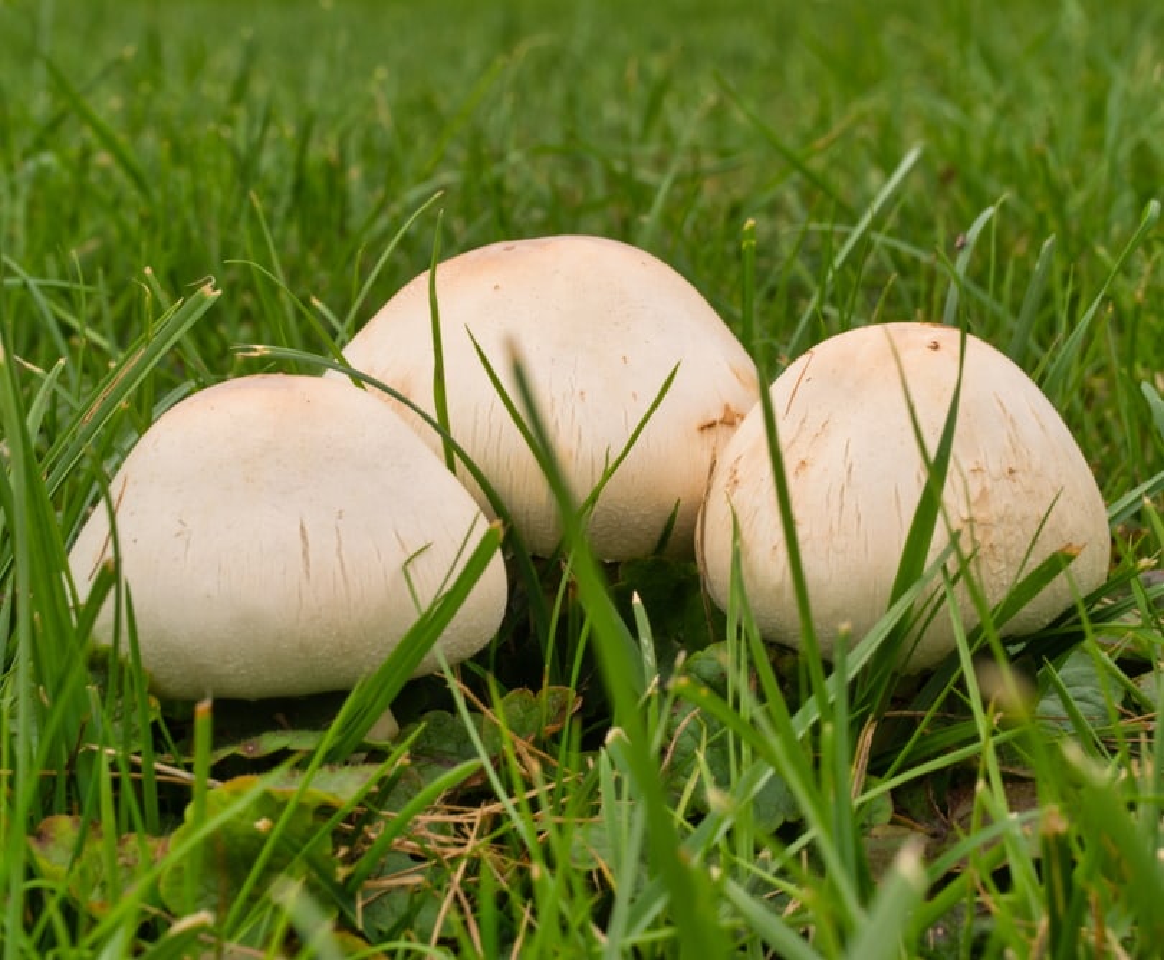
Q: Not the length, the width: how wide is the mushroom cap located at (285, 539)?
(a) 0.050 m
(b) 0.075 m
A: b
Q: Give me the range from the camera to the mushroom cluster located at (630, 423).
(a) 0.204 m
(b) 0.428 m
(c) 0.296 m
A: b
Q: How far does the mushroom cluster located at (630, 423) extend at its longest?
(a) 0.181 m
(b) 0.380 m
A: a
